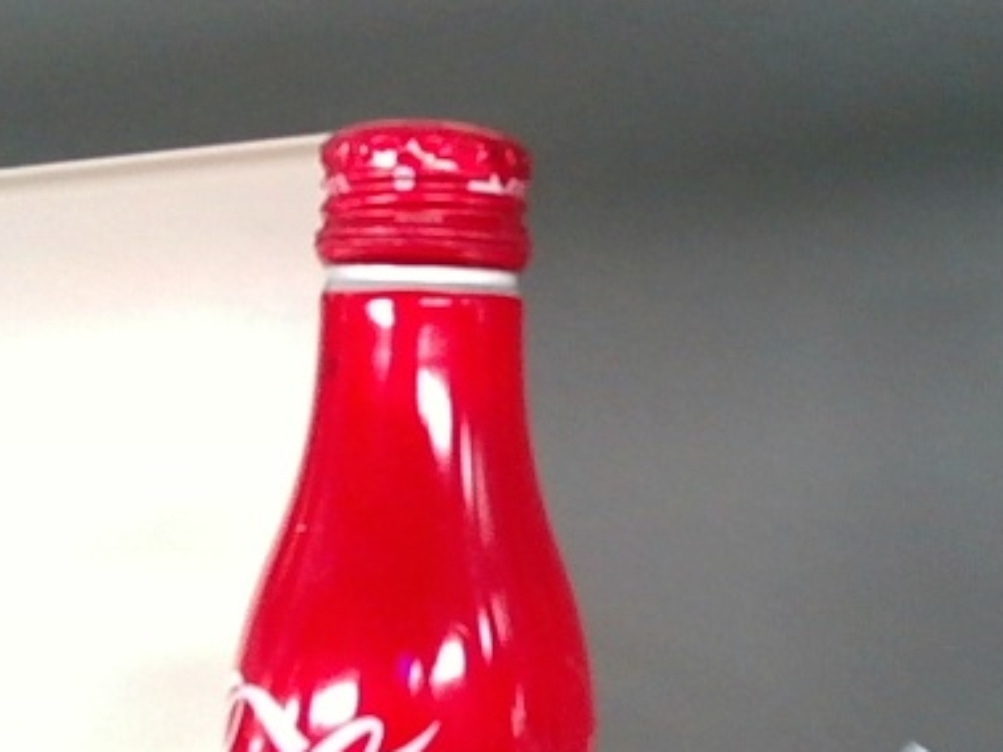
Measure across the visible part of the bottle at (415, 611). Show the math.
True size ≈ 4.0 cm
Endpoints: (252, 611), (575, 611)
Size in the image = 575 − 252 = 323 px
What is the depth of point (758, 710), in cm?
40.1
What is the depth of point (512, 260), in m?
0.124
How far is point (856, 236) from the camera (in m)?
0.369
